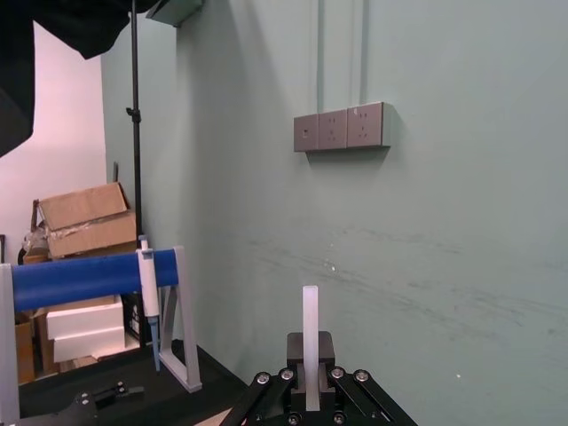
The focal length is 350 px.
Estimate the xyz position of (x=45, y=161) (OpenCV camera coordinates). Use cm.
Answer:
(-152.7, -36.4, 218.6)

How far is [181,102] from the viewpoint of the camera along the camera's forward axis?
56.17 inches

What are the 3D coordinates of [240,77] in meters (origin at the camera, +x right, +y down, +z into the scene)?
(-0.150, -0.445, 1.100)

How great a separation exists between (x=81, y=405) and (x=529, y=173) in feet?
2.298

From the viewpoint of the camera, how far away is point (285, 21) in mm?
925

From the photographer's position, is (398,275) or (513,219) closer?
(513,219)

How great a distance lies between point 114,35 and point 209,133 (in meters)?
0.419

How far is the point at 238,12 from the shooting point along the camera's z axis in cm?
108.0

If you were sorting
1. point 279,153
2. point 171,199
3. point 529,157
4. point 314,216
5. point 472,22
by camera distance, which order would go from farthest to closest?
point 171,199 → point 279,153 → point 314,216 → point 472,22 → point 529,157

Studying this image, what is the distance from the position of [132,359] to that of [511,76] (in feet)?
3.009

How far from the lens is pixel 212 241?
132.2 cm

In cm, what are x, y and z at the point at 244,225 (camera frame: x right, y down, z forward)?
(-14.1, 2.4, 114.9)

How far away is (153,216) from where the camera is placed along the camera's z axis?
5.827ft

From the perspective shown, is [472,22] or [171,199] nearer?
[472,22]

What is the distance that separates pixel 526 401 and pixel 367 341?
31.5 centimetres

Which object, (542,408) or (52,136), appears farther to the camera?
(52,136)

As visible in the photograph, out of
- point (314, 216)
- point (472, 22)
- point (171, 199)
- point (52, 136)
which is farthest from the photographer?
point (52, 136)

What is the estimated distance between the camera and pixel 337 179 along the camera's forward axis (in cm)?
83.3

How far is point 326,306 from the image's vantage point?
89.3 cm

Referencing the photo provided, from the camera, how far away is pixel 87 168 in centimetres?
233.4

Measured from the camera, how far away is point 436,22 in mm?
627

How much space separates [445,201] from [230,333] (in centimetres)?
92.8

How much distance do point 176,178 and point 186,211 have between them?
165 mm
